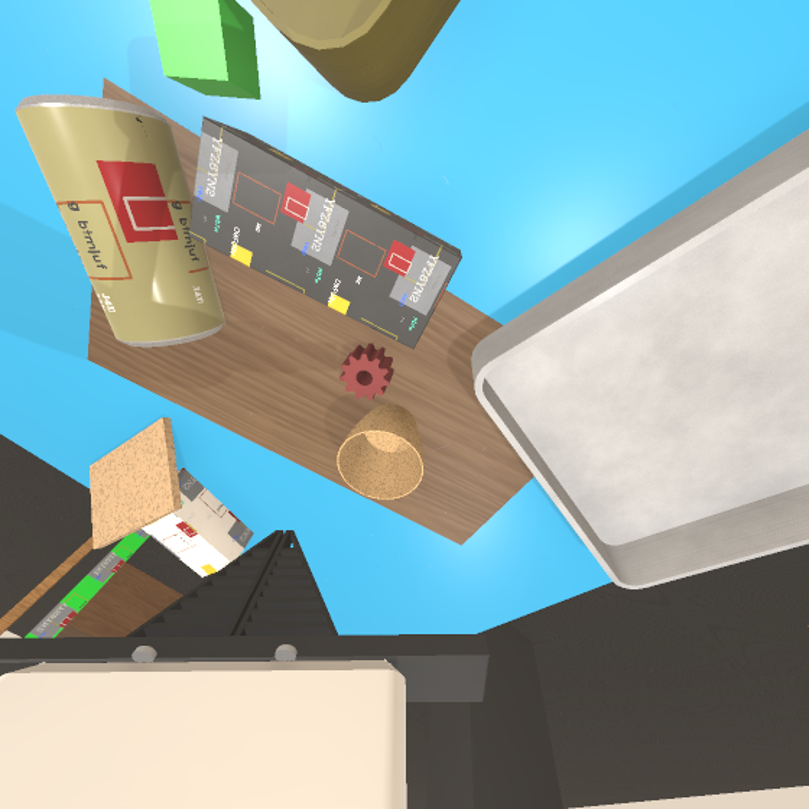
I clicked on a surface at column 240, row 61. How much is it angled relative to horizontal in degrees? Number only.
90
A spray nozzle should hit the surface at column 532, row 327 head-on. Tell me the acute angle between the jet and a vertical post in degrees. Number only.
89
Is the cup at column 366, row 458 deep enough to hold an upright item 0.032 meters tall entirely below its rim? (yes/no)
Yes.
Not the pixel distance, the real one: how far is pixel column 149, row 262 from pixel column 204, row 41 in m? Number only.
0.109
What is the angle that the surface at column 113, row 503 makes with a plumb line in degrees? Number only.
49
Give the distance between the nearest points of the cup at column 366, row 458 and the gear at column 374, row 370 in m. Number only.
0.011
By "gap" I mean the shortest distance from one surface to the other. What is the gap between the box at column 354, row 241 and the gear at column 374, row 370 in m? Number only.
0.026
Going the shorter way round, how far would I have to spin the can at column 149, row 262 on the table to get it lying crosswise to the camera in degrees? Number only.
89
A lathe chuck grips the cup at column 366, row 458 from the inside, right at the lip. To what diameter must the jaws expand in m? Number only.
0.062
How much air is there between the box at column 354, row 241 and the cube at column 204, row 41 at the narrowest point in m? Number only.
0.016
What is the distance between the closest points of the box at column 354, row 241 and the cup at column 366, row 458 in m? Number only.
0.059
